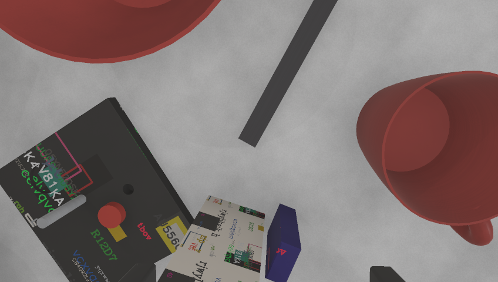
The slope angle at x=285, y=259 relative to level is 0 degrees.
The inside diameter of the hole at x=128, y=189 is 8 mm.
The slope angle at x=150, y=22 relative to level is 58 degrees.
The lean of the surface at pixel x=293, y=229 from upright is 0 degrees.
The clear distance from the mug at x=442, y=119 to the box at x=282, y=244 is 56 mm.
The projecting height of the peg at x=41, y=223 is 42 mm.
